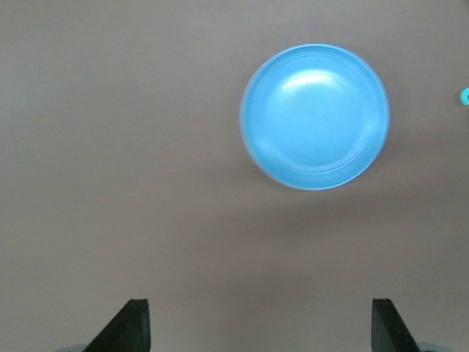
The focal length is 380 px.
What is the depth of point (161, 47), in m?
0.518
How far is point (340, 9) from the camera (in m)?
0.496
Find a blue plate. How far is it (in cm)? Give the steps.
Location: (314, 116)
Endpoints: (240, 116), (388, 116)
Apparent size = 388 - 240 = 148 px
Real size ≈ 20.0 cm
Depth = focal length * real size / apparent size = 380 * 20.0 / 148 = 51.4 cm
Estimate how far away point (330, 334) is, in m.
0.609
